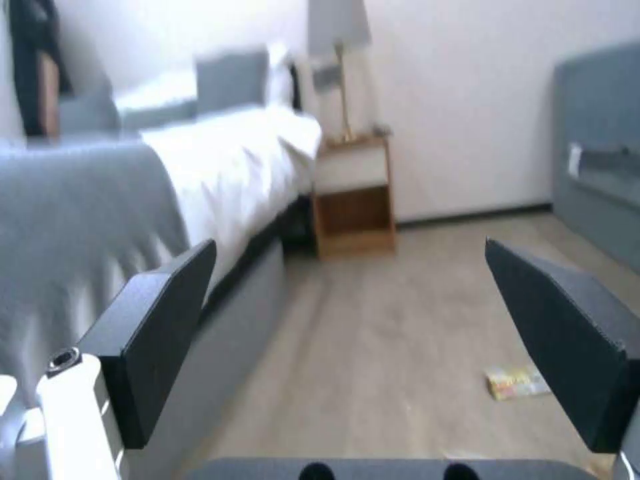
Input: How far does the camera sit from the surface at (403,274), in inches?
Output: around 56.1 inches
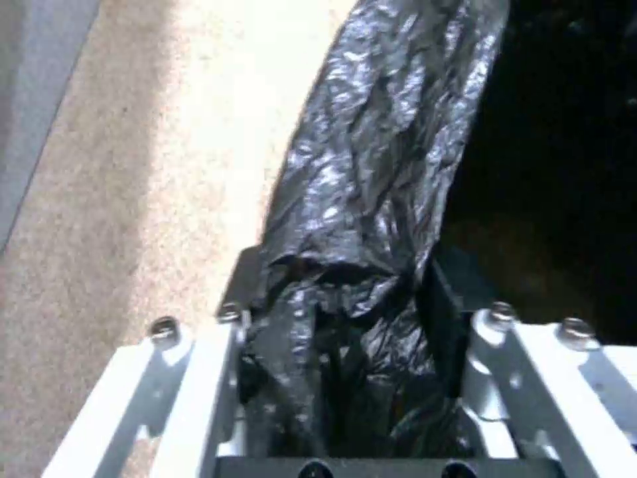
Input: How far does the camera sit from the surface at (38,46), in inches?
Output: around 14.1 inches
